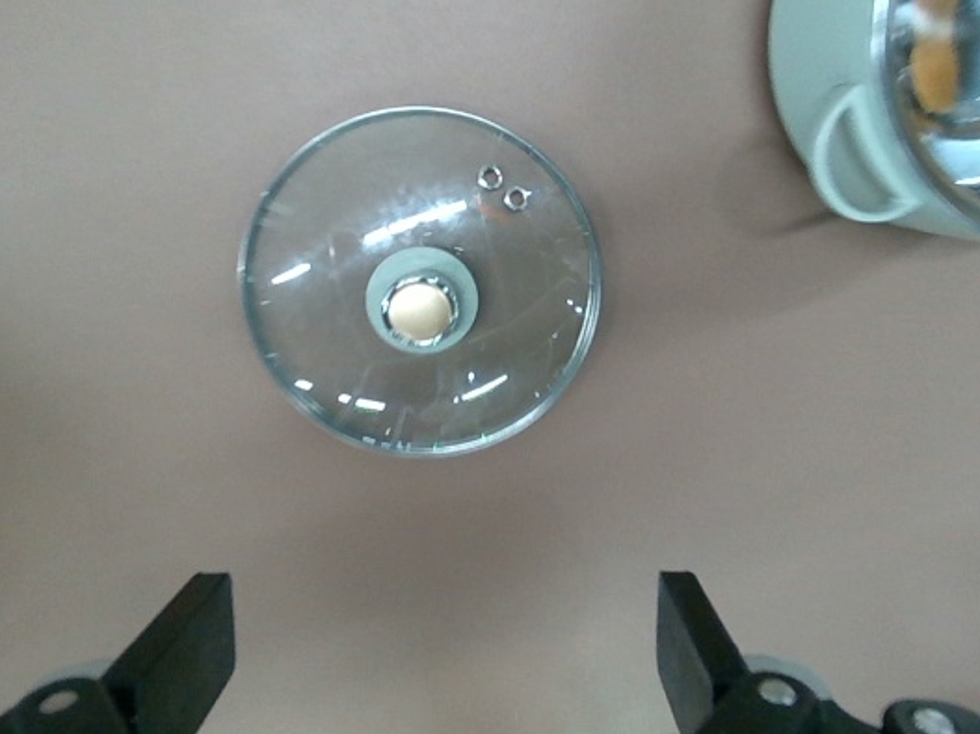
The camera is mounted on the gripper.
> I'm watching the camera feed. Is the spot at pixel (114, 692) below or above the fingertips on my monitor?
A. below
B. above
A.
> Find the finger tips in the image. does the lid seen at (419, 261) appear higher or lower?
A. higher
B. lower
A.
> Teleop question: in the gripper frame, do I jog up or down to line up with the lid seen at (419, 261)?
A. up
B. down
A.
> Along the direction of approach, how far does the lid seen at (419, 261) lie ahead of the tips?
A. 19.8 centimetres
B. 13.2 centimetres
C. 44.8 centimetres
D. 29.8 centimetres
D.
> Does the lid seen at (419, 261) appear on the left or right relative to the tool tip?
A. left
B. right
A.
